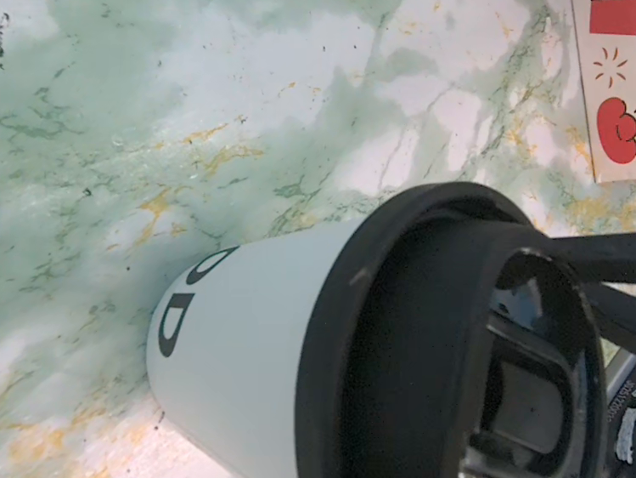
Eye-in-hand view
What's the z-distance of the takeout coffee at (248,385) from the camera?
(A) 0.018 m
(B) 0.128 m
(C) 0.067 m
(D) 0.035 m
B
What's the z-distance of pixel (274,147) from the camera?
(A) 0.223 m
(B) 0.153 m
A
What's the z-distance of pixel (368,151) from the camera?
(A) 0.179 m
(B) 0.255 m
B
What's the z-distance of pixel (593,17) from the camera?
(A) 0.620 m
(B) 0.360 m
B
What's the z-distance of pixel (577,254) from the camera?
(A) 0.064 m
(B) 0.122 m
B
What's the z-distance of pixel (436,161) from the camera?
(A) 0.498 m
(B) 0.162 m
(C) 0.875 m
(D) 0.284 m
D
